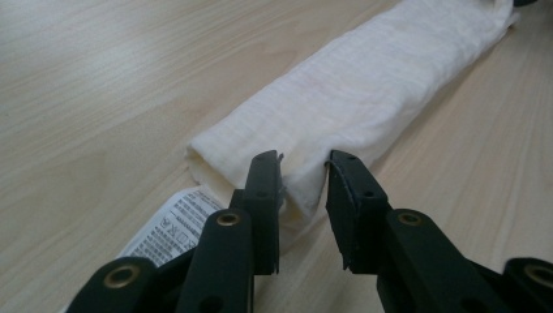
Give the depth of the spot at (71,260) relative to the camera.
11.2 cm
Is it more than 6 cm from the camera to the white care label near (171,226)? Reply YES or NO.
YES
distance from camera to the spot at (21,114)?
14.6 cm
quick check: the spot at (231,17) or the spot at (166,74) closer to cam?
The spot at (166,74)
